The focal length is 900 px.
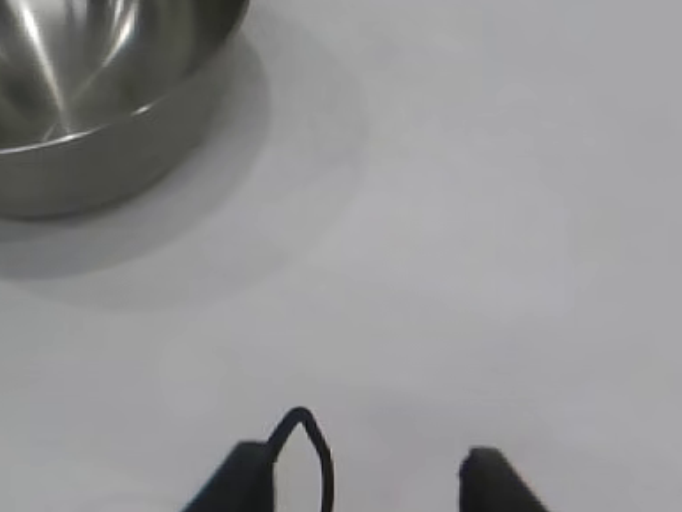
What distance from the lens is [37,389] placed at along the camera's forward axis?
35.0 centimetres

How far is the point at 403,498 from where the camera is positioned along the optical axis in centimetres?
32.0

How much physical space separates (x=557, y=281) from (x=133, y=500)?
188 mm

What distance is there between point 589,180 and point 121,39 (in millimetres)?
238

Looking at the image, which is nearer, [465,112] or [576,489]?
[576,489]

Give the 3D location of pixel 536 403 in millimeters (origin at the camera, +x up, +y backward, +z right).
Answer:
(-56, -341, 74)

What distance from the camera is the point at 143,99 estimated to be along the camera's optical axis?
17.43 inches

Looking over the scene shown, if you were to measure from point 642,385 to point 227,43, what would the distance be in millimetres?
206

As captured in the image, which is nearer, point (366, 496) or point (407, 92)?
point (366, 496)

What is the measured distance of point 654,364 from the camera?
13.81 inches

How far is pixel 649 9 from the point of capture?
483 millimetres

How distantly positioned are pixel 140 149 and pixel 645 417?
0.717 feet

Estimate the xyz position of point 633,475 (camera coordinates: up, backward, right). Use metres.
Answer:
(-0.079, -0.323, 0.105)

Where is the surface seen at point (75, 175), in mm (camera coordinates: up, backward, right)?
(30, -349, -100)

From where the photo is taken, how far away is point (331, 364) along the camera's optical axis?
0.354 metres

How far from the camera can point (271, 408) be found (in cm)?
34.3

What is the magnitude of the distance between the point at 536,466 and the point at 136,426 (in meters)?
0.148

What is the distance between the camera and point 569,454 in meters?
0.328

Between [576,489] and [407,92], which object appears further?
[407,92]

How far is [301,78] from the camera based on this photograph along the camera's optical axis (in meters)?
0.453

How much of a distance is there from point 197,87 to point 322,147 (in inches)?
3.57
